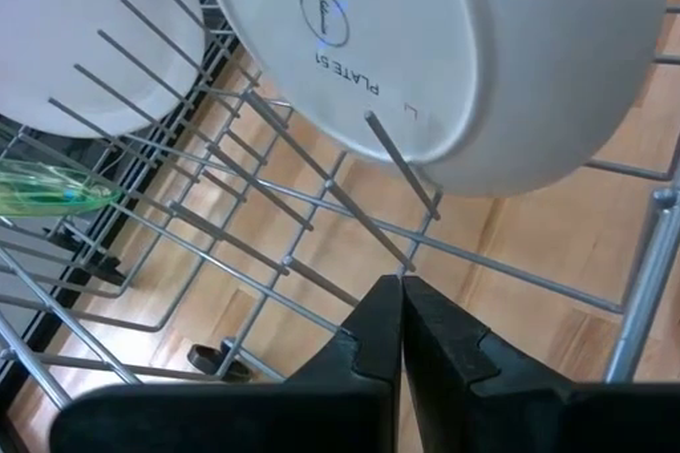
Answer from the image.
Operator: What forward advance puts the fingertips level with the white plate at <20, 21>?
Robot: The white plate at <20, 21>: 27.3cm.
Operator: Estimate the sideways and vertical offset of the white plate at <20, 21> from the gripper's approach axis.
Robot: Shift 28.3cm to the left and 8.6cm up.
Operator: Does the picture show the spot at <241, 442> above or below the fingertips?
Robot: The spot at <241, 442> appears below the fingertips in the picture.
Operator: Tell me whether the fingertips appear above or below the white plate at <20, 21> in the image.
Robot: In the image, the fingertips are below the white plate at <20, 21>.
